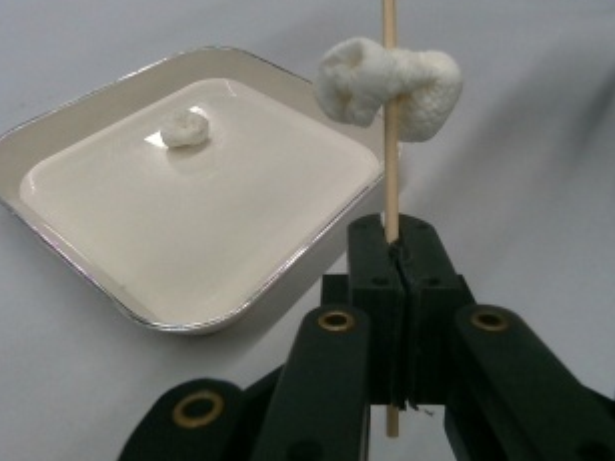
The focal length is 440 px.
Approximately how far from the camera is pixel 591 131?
248 mm

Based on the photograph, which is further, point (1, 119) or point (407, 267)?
point (1, 119)

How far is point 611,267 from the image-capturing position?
0.599ft

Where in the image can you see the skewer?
[389,137]

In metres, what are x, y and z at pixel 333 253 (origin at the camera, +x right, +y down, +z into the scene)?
(0.012, 0.010, 0.187)

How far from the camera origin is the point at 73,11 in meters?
0.332

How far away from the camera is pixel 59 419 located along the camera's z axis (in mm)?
144

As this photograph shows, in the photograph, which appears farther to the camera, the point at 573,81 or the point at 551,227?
the point at 573,81

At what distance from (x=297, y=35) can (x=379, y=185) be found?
0.581ft

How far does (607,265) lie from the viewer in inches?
7.21

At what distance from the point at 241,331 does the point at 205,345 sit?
1.3cm

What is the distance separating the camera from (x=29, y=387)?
0.494ft

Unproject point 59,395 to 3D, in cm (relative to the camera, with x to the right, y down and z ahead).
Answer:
(-8.1, 5.4, 14.9)

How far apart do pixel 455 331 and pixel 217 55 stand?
0.243m

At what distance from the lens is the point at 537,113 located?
0.258 m

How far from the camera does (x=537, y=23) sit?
0.344m

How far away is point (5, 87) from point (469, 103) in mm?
279
